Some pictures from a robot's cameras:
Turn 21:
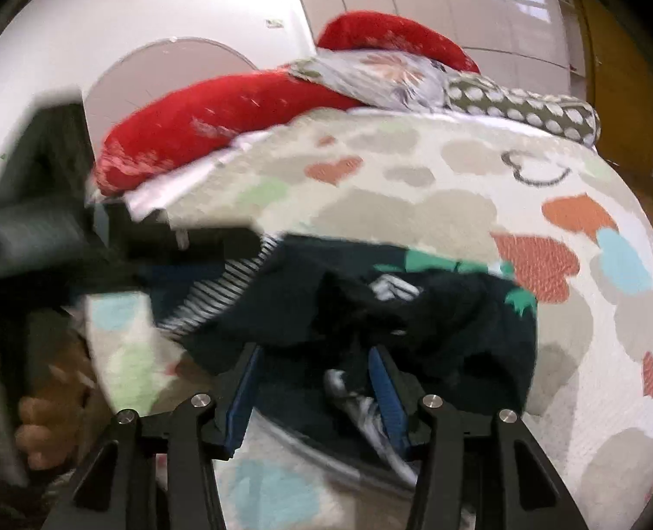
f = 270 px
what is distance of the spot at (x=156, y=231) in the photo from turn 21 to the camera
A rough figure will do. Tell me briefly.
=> 10 centimetres from the camera.
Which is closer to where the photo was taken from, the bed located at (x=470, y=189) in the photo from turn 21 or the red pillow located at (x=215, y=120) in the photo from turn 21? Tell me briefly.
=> Looks like the bed.
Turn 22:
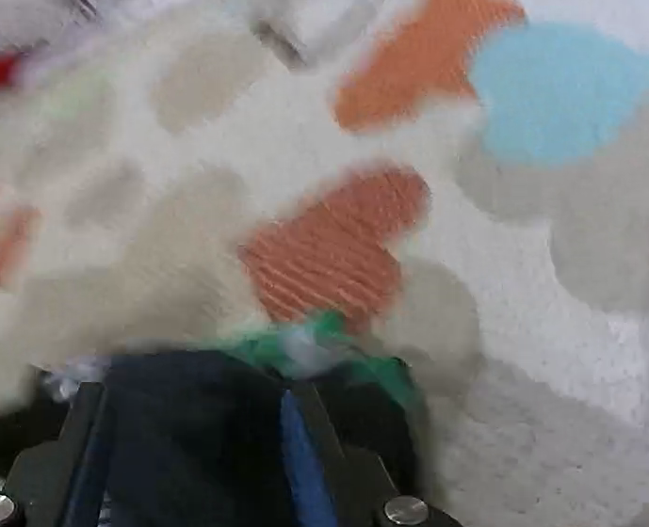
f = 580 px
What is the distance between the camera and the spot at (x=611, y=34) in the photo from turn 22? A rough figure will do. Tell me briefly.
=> 24 centimetres.
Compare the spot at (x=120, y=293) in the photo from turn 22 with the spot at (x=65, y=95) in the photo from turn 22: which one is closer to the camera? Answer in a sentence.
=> It's the spot at (x=120, y=293) in the photo from turn 22.
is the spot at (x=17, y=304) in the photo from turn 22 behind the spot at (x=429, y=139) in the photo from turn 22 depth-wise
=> Yes
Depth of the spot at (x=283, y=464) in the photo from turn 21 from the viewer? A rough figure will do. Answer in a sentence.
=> I'd estimate 12 centimetres.
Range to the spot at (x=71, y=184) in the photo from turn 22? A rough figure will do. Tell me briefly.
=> Around 42 centimetres.
